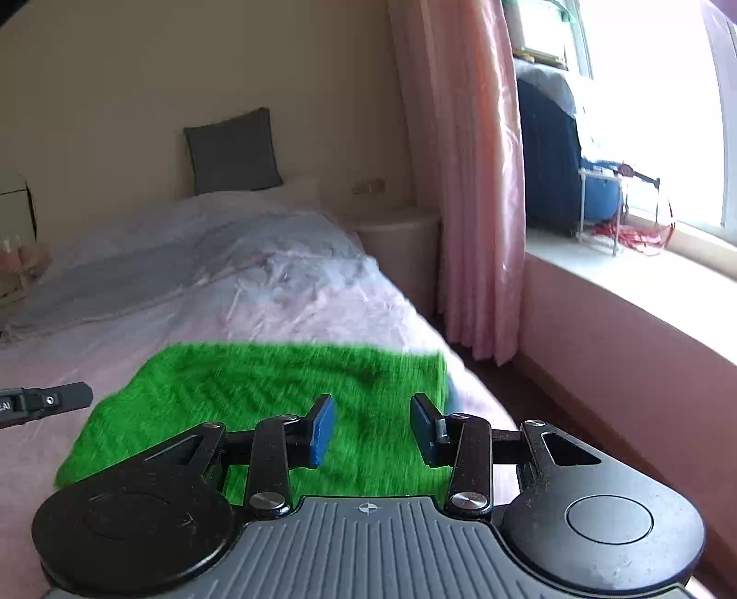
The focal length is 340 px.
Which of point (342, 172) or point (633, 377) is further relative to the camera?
point (342, 172)

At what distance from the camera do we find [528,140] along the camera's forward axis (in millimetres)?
983

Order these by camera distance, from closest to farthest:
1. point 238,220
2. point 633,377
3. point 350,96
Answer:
point 633,377
point 238,220
point 350,96

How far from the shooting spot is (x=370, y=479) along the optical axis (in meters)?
0.19

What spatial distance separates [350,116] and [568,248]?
1142 mm

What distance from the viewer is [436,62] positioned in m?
0.99

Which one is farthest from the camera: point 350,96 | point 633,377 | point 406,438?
point 350,96

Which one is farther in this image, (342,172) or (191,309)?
(342,172)

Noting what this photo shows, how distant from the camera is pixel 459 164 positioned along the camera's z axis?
1.07 metres

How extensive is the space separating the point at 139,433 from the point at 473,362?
1206 millimetres

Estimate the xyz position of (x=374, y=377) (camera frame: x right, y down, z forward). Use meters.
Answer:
(0.005, 0.044, 0.256)

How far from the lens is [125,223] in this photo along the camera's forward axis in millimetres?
1127

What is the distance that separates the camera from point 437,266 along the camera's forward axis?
1385mm

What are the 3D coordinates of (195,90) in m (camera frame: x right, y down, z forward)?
(-0.815, -1.084, 1.221)

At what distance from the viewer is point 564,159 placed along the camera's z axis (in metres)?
0.98

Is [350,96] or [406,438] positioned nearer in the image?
[406,438]

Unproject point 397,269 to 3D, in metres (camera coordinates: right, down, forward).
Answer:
(0.115, -0.188, 1.322)

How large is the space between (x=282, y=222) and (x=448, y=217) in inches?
23.14

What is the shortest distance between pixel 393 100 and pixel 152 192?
126.2 cm

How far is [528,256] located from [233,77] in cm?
150.1

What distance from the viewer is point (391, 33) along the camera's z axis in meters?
1.30

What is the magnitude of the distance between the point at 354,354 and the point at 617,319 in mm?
807

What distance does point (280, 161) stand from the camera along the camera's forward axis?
57.73 inches
